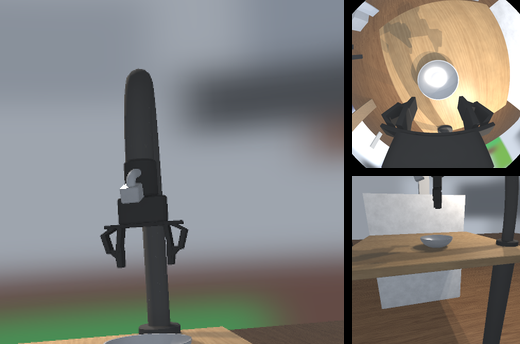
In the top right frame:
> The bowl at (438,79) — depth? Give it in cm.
~25.8 centimetres
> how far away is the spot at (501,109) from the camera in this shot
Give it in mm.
~1135 millimetres
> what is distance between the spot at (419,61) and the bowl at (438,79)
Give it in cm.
~9.8 centimetres
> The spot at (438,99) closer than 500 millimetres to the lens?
yes
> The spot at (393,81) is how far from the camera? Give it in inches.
~10.6 inches
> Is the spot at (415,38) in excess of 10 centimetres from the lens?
yes
